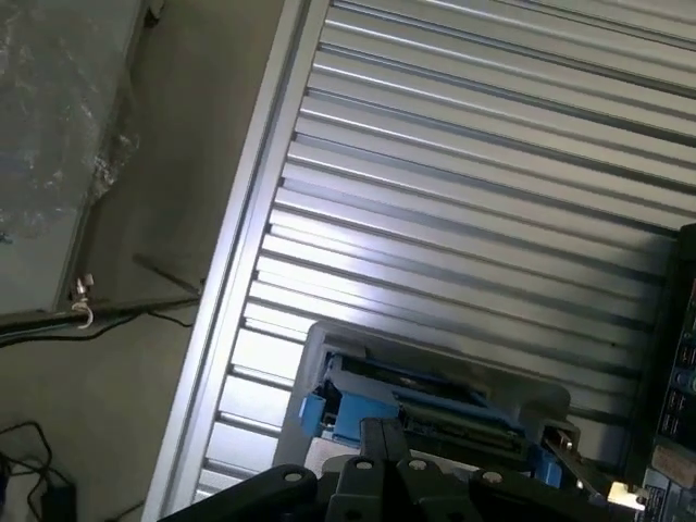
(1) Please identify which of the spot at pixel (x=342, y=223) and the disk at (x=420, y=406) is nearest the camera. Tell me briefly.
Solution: the disk at (x=420, y=406)
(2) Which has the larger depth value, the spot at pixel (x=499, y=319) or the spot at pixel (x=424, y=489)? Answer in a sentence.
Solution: The farther one is the spot at pixel (x=499, y=319).
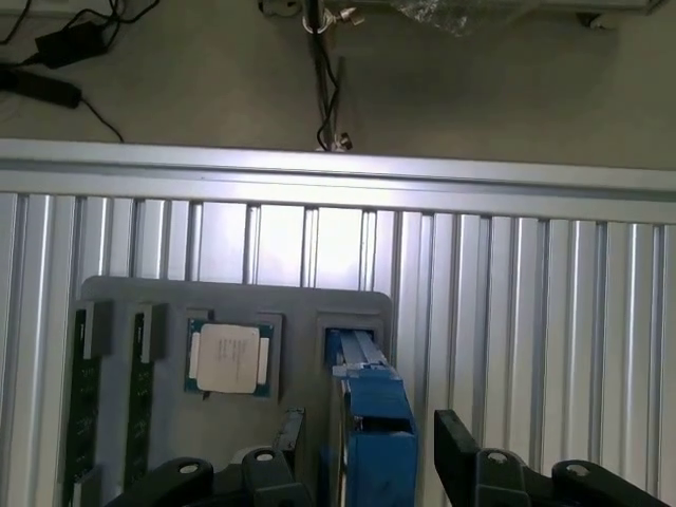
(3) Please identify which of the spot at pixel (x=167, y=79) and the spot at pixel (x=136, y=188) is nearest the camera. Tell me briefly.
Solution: the spot at pixel (x=136, y=188)
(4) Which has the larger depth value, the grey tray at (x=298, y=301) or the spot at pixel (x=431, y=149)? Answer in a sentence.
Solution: The farther one is the spot at pixel (x=431, y=149).
